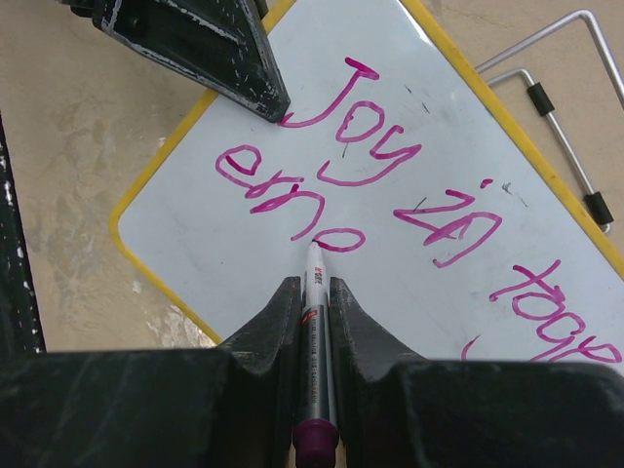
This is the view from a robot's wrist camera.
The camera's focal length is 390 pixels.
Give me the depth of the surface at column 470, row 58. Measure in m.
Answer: That's 0.315 meters.
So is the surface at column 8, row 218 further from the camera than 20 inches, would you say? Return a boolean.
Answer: false
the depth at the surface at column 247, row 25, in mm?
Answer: About 162 millimeters from the camera.
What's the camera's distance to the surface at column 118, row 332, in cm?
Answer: Somewhere near 27.7 centimeters.
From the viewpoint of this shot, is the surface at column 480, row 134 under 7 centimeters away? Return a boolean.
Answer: false
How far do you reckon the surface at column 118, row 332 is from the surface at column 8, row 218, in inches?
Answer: The distance is about 4.6 inches.
